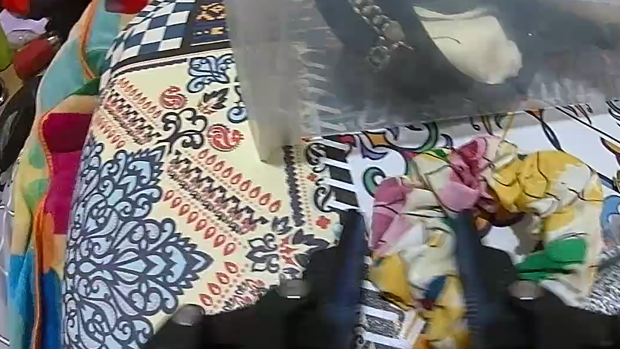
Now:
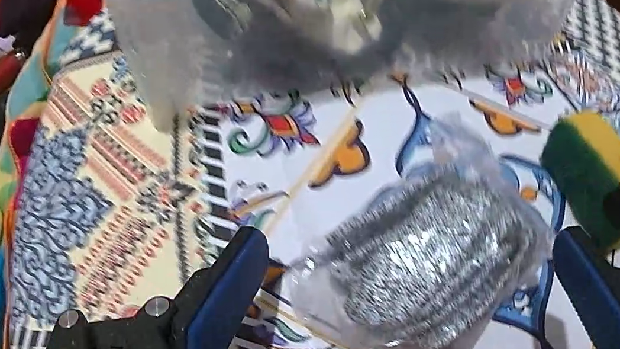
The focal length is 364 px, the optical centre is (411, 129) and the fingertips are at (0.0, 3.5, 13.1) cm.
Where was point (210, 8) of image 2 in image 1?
[345, 17]
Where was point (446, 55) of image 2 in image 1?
[572, 88]
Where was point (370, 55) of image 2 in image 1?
[505, 85]
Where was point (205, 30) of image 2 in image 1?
[332, 43]
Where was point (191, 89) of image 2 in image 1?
[305, 112]
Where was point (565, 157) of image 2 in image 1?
out of view
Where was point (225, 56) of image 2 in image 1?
[349, 76]
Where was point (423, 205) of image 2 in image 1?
out of view
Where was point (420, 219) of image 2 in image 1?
out of view
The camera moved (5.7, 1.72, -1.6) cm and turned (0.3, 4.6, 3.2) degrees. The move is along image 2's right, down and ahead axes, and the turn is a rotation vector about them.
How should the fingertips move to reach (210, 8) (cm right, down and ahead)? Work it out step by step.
In image 1: (345, 17)
Lens distortion: too large to triangulate
Depth ≈ 12.3 cm
Right of the camera ≈ -8.0 cm
Down from the camera ≈ -4.8 cm
Offset = (right, down, depth) - fingertips = (-8.0, -4.8, 12.3) - (0.0, 3.5, 13.1) = (-8.0, -8.3, -0.8) cm
Would the fingertips close on that exact spot? no
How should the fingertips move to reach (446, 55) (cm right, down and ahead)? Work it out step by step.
In image 1: (572, 88)
Lens distortion: too large to triangulate
Depth ≈ 20.5 cm
Right of the camera = (x - centre x) · depth / focal length = (446 - 411) · 20.5 / 364 = 2.0 cm
Down from the camera = (y - centre y) · depth / focal length = (55 - 129) · 20.5 / 364 = -4.2 cm
Offset = (right, down, depth) - fingertips = (2.0, -4.2, 20.5) - (0.0, 3.5, 13.1) = (2.0, -7.7, 7.4) cm
Would the fingertips close on that exact spot? no
